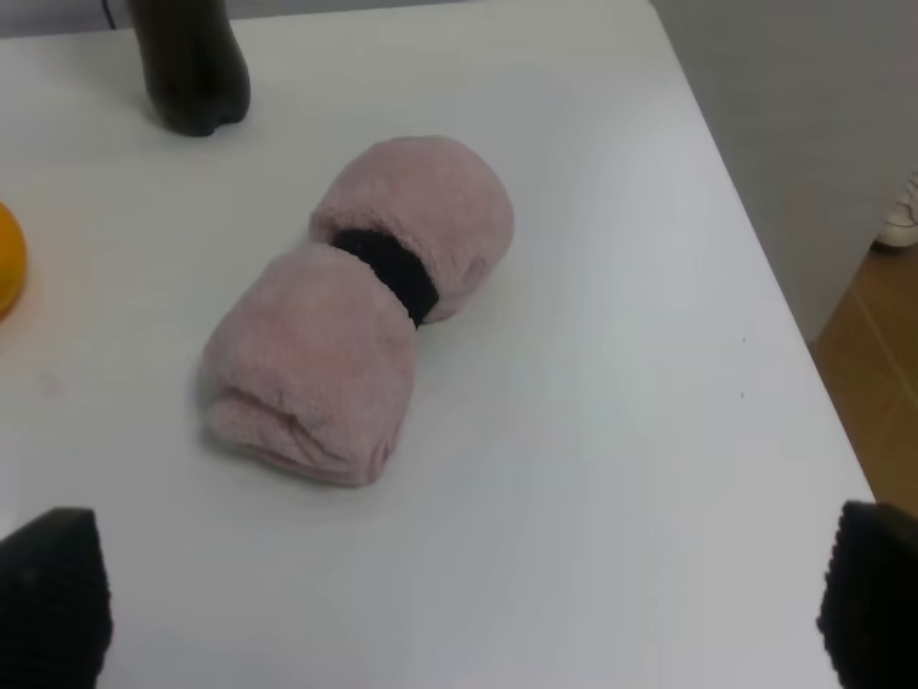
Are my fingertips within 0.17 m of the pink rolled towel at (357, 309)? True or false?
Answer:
false
